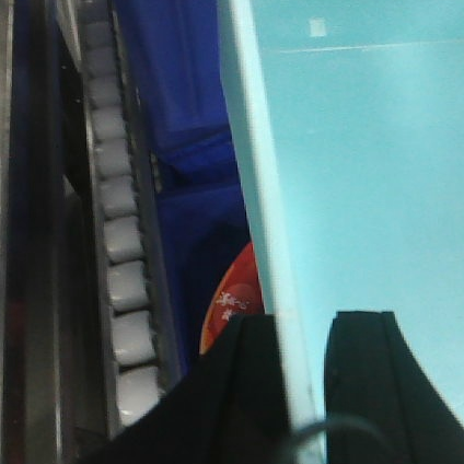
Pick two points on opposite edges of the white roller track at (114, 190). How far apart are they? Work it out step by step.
True span ~ 2.7 cm
Endpoints: (100, 192), (135, 188)
Apparent span = sqrt((135 - 100)**2 + (192 - 188)**2) = 35 px
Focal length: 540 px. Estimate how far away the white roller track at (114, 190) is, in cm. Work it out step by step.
Depth = focal length * true span / apparent span = 540 * 2.7 / 35 = 41.7 cm
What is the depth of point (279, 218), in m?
0.119
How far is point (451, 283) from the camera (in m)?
0.212
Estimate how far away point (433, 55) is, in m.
0.250
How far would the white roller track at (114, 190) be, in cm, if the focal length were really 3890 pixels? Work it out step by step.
Depth = focal length * true span / apparent span = 3890 * 2.7 / 35 = 300.1 cm
